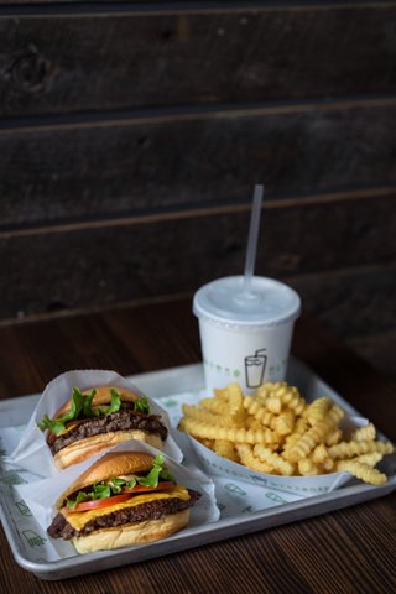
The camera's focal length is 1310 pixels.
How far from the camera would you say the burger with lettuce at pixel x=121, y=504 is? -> 92.8 centimetres
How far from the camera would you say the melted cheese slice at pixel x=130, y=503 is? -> 92.9 centimetres
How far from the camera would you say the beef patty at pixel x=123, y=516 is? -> 92.0 centimetres
